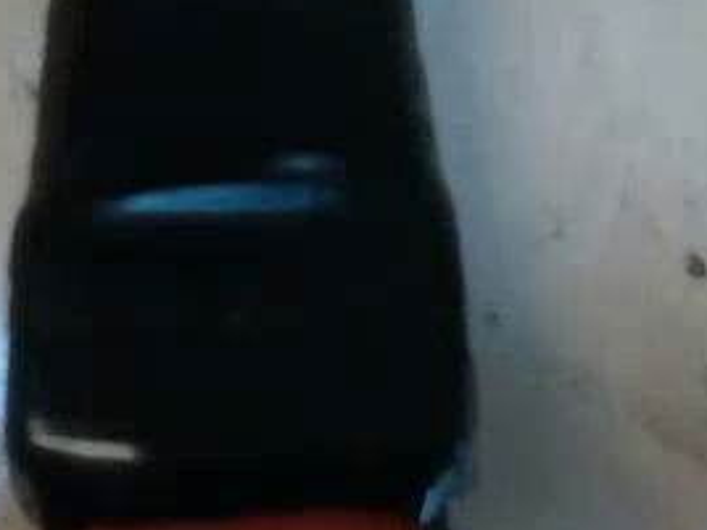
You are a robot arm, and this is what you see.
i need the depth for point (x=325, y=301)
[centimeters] 9.8 cm
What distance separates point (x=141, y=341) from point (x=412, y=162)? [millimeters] 21 mm
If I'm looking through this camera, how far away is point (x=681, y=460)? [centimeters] 14.2 cm
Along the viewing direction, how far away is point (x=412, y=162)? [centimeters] 10.3 cm
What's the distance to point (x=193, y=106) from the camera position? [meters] 0.103 m
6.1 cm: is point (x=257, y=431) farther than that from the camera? Yes
